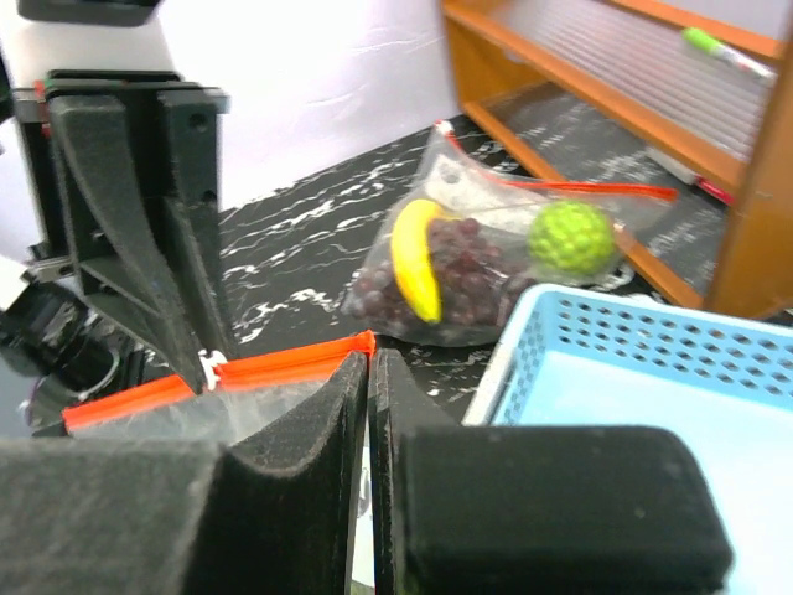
Question: With x increasing toward the image's left edge, which of the yellow banana at x=414, y=273 or the bumpy lime-green ball at x=571, y=238 has the larger x?
Answer: the yellow banana

Question: On the horizontal interval spanning the centers of the bumpy lime-green ball at x=571, y=238 and the yellow banana at x=414, y=273, which end, left or right, is the yellow banana at x=414, y=273 at?
Answer: left

